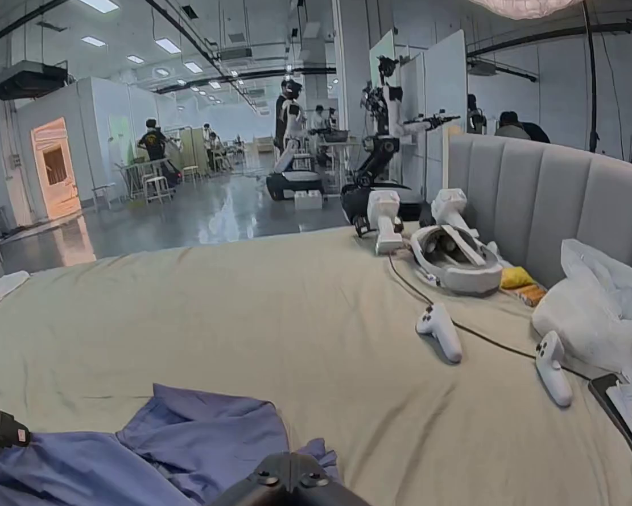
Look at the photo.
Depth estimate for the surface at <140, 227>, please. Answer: 12.6ft.
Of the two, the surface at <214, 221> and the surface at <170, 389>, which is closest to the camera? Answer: The surface at <170, 389>.
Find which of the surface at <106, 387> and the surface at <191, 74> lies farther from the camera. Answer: The surface at <191, 74>.
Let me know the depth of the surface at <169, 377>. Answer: 1.5ft.
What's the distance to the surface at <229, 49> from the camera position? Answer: 21.6ft.
